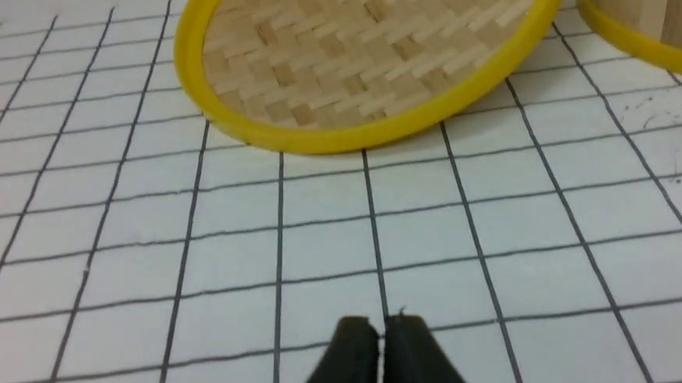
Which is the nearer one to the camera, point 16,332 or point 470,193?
point 16,332

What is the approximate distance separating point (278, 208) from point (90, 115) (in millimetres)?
171

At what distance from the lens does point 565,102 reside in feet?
1.349

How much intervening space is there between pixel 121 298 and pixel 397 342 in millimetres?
254

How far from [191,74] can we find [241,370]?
23.1 cm

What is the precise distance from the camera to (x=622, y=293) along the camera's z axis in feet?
0.971

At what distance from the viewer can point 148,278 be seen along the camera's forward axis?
1.117 feet

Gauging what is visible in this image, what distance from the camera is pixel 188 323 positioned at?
31.4cm

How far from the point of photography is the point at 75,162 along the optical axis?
423mm

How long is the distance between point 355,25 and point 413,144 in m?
0.123

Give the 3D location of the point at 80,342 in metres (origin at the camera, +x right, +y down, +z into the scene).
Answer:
(-0.113, 0.066, 0.314)

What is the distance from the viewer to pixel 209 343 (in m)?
0.304

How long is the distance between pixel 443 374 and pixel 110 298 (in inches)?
10.59

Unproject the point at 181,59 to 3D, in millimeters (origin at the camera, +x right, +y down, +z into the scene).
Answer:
(-104, -86, 465)

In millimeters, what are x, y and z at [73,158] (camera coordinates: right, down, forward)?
(-159, -20, 428)

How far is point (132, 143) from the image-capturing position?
0.433 metres

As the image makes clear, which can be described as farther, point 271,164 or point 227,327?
point 271,164

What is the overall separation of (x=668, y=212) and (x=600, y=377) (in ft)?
0.347

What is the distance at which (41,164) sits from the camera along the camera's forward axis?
42.6 centimetres

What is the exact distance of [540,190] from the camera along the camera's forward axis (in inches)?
13.94

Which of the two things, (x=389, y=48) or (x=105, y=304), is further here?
(x=389, y=48)

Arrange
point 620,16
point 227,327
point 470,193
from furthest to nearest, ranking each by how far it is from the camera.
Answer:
point 620,16 > point 470,193 > point 227,327

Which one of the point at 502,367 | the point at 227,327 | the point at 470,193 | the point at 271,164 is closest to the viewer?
the point at 502,367
